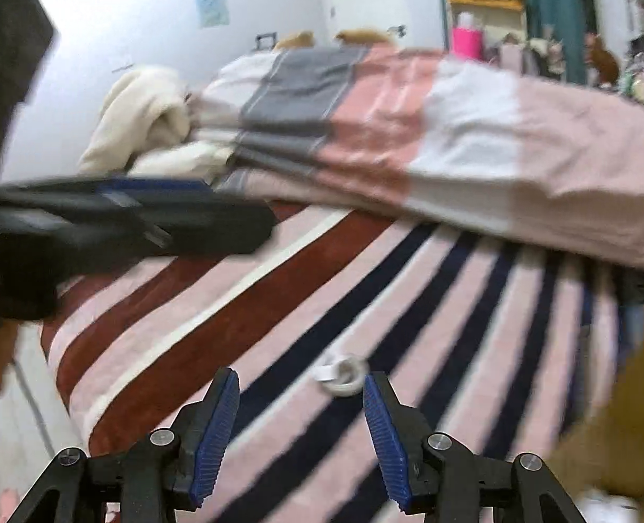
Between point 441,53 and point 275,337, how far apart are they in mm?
639

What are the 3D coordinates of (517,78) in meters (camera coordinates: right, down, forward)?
(0.373, -0.355, 0.460)

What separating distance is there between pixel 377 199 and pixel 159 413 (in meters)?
0.421

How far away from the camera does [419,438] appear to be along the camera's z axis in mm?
77

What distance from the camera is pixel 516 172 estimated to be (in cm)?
37.2

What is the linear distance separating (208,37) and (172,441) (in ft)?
8.899

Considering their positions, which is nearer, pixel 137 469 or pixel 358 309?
pixel 137 469

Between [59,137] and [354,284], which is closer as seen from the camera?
[354,284]

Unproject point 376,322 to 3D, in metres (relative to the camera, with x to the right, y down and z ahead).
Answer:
(0.059, 0.064, 0.340)

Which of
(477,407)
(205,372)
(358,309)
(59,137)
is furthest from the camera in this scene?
(59,137)

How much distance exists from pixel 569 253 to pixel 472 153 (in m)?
0.226

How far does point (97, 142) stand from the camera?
1.882 feet

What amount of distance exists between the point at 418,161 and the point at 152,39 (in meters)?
2.259

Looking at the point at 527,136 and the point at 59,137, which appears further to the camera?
the point at 59,137

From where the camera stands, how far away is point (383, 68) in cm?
54.4

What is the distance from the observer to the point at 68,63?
50.39 inches

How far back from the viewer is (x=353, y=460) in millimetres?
223

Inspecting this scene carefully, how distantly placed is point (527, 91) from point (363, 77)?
0.308 meters

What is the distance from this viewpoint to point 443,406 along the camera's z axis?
252mm

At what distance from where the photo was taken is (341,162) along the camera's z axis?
20.08 inches

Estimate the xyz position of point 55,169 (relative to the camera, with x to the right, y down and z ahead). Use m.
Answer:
(-1.640, -0.642, 1.475)

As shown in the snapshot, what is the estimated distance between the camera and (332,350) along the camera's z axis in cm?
31.4

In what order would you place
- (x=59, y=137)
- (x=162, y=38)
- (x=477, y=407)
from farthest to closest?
1. (x=162, y=38)
2. (x=59, y=137)
3. (x=477, y=407)
